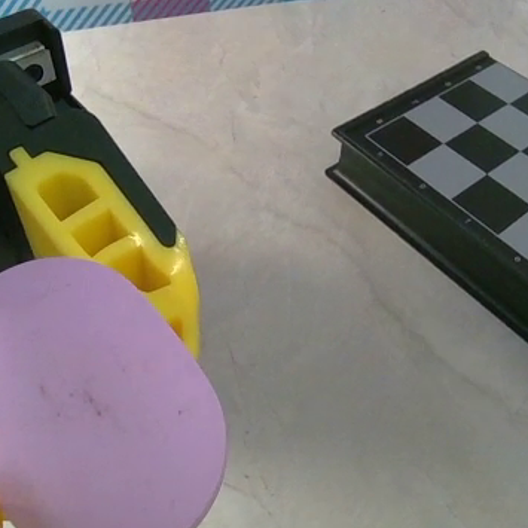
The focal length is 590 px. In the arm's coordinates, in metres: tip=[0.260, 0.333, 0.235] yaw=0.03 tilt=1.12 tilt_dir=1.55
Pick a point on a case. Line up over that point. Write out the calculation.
Case: pixel (79, 412)
Where the gripper would land: below the image
Offset right in the image ≈ -0.034 m
Offset up in the image ≈ 0.013 m
Image right, in the arm's axes = (cos(yaw), sin(yaw)) = (cos(0.03), sin(0.03)) = (1.000, 0.030)
Image up, in the arm's axes = (-sin(yaw), cos(yaw)) = (-0.030, 1.000)
Move = offset right · image right + offset up · image up = -0.034 · (1.000, 0.030) + 0.013 · (-0.030, 1.000) = (-0.034, 0.012) m
Target = tip + move = (0.260, 0.333) + (-0.034, 0.012) = (0.226, 0.345) m
Distance to move = √((-0.034)² + 0.012²) = 0.036 m
Lined up before the move (within 0.02 m)? 0.036 ≥ 0.02, so no
